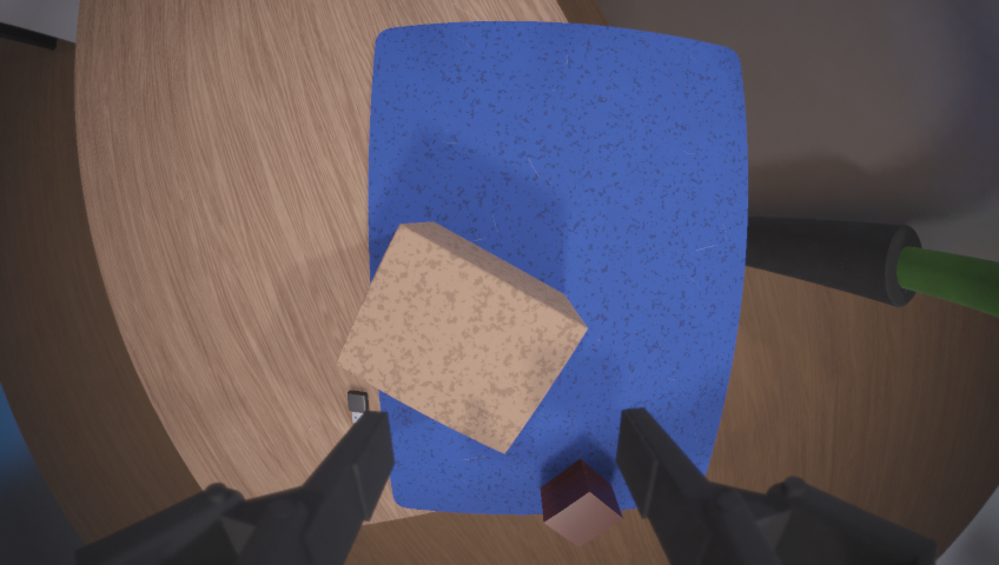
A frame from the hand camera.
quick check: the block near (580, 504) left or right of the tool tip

right

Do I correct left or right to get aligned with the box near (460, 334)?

left

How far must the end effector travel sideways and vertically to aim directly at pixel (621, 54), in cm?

right by 9.2 / up by 19.5

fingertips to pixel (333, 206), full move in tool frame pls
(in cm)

left by 13.5 / up by 7.5 / forward by 20.3

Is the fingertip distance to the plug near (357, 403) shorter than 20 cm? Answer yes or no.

No.

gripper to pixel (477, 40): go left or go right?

left

